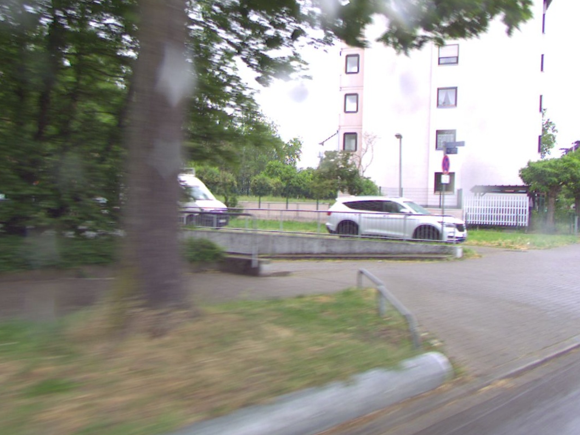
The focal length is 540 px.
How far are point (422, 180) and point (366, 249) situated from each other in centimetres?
2152

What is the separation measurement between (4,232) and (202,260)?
386 cm

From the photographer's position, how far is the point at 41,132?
10237mm

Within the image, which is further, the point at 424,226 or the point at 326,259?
the point at 424,226

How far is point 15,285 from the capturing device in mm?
7831

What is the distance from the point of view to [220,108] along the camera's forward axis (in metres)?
13.1

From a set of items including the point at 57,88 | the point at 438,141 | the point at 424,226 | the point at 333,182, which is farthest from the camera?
the point at 438,141

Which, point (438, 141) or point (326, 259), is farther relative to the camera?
point (438, 141)

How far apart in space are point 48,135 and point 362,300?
20.7ft

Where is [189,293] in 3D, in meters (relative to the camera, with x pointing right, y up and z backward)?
(-1.54, -1.12, -8.21)

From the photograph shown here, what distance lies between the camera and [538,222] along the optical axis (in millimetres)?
32398

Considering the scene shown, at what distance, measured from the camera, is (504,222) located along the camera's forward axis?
3272 cm

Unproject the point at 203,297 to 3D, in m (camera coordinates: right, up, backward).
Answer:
(-1.29, -1.14, -8.01)

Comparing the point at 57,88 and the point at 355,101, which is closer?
the point at 57,88

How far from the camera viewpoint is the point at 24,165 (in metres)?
9.70

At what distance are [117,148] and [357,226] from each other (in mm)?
9411

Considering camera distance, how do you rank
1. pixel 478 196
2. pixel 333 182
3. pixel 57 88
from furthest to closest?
pixel 478 196 > pixel 333 182 > pixel 57 88

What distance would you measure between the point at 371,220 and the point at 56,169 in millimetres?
12451

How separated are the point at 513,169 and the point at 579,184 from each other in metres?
3.77

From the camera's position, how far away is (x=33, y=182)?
10.2 m

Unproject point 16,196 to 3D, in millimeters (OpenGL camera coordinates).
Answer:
(-4521, 344, -8564)

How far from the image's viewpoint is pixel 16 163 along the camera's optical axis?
8658 mm

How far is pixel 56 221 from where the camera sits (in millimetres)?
8923
